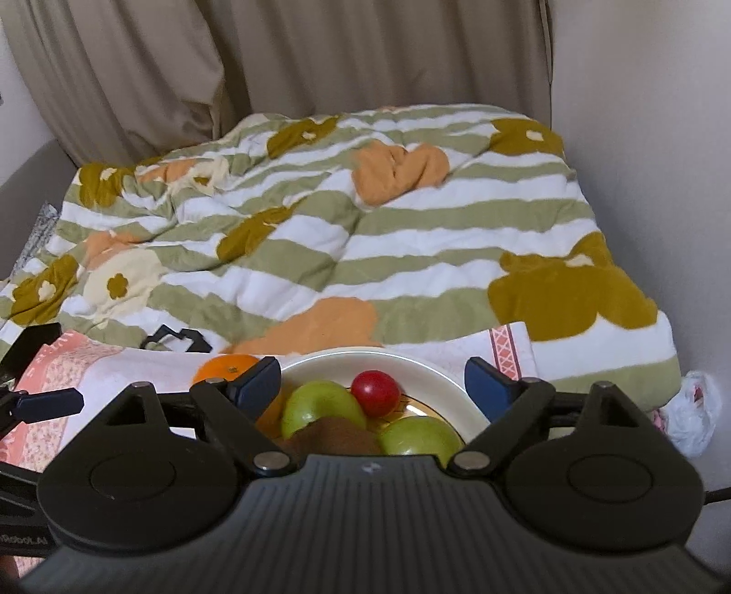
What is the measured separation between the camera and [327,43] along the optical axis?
95.7 cm

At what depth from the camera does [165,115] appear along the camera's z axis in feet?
3.380

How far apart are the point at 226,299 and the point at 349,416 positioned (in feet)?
1.350

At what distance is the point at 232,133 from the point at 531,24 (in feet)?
3.535

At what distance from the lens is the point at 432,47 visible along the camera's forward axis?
0.944 m

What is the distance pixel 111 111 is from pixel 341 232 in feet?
4.183

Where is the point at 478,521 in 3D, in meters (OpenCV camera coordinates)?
(0.017, 0.037, 0.041)

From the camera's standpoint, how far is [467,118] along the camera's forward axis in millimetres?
866

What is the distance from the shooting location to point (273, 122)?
1.039 m

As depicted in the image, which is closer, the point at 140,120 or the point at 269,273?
the point at 269,273

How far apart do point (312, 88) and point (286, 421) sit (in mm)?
1228

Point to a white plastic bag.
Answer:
[692,411]

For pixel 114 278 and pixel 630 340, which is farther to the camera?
pixel 114 278

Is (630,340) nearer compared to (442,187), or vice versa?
(630,340)

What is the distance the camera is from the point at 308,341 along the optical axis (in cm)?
43.8

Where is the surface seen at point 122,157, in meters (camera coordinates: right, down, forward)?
(-1.124, -0.561, 1.174)

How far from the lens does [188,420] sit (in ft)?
0.270

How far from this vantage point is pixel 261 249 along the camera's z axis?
0.575 meters
